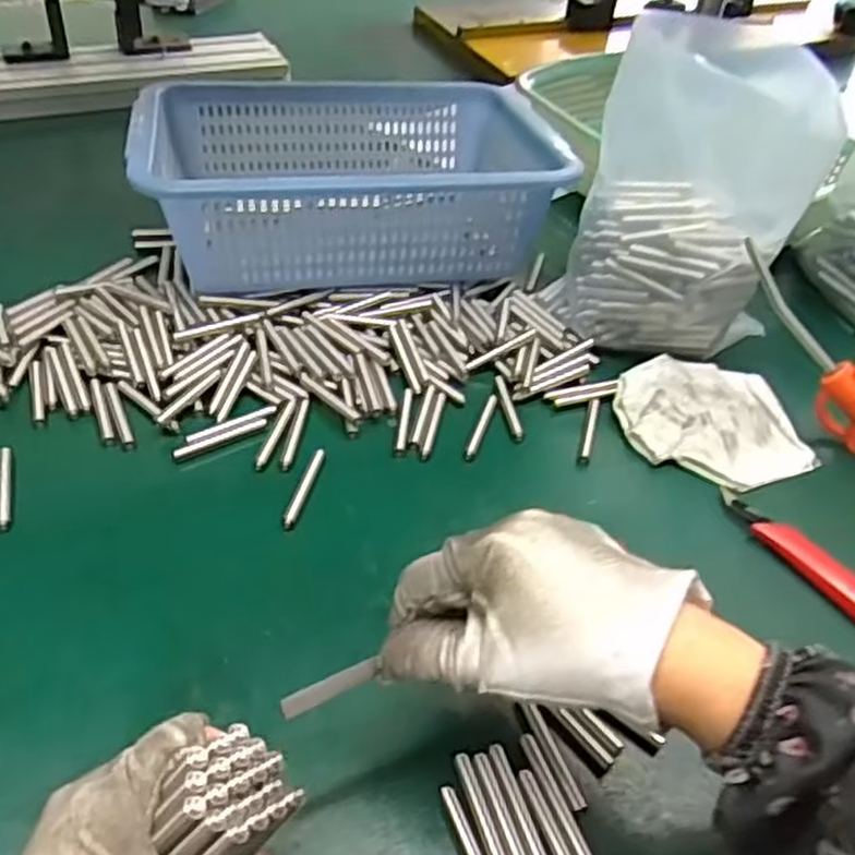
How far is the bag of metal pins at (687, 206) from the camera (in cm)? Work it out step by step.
Edges: (748, 25), (665, 351)
Actual span ≈ 22.3 cm
Span in pixels = √((748 − 665)² + (351 − 25)²) = 336 px
Focal length ≈ 830 px
Distance = focal length × actual span ÷ span in pixels = 830 × 22.3 ÷ 336 = 55.1 cm
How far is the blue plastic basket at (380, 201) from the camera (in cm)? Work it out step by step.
Edges: (125, 175), (579, 175)
Actual span ≈ 35.3 cm
Span in pixels = 579 − 125 = 454 px
Distance = focal length × actual span ÷ span in pixels = 830 × 35.3 ÷ 454 = 64.5 cm
